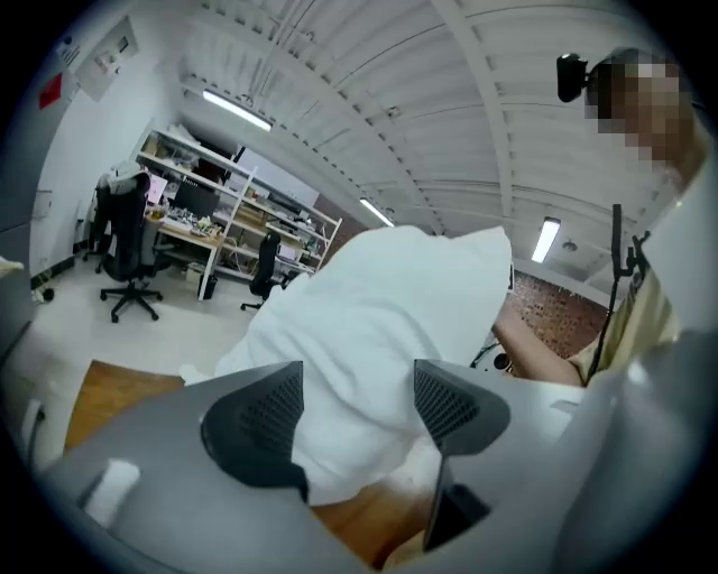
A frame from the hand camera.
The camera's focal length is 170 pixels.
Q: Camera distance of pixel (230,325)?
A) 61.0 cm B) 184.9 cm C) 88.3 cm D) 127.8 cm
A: D
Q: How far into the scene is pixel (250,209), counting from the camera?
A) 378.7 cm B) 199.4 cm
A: B
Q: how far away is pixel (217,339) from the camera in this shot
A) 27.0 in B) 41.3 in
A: B
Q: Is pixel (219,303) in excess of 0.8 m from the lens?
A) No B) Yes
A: B
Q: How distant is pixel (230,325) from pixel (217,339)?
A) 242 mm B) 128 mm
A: A
